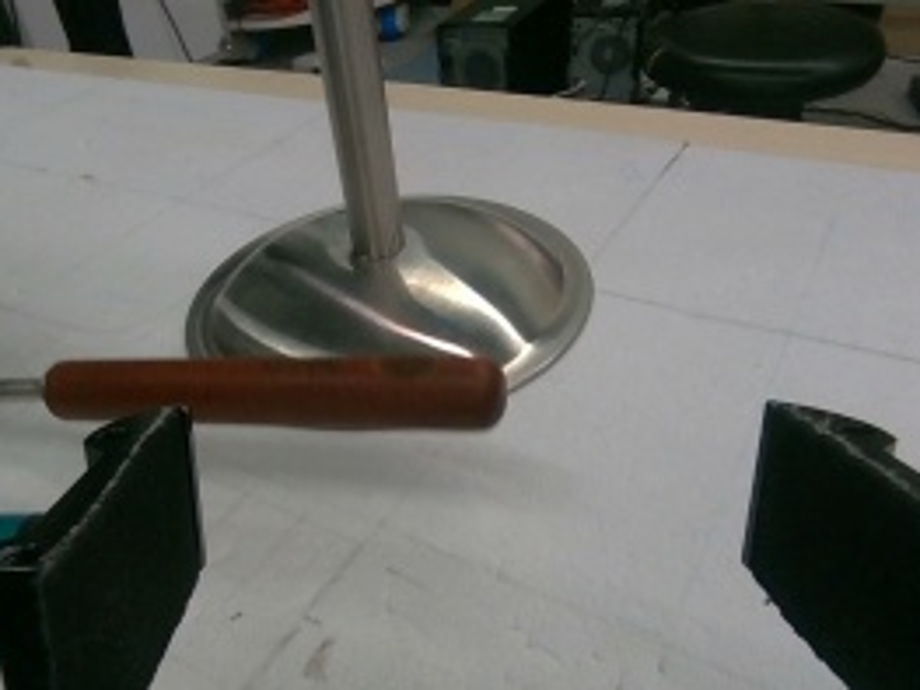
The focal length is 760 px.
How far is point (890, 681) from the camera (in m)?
0.077
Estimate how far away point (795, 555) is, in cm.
9.1
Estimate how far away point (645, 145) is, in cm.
34.5
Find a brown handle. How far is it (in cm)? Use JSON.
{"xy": [362, 394], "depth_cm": 18.4}
